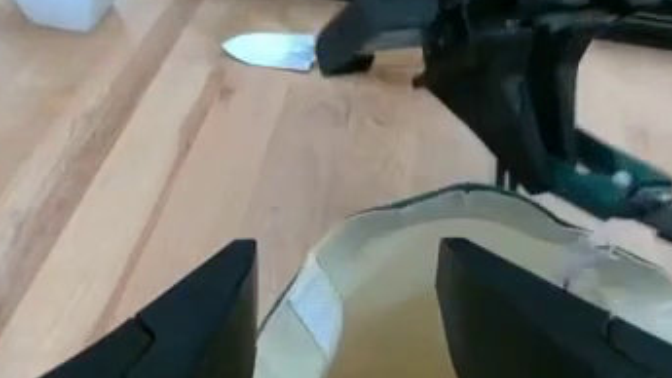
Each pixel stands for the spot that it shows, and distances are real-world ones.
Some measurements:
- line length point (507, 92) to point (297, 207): 5 in
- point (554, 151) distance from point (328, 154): 6 in
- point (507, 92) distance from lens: 11 in
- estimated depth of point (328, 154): 16 in
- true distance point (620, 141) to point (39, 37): 17 in
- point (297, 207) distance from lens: 14 in
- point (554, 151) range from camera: 12 in
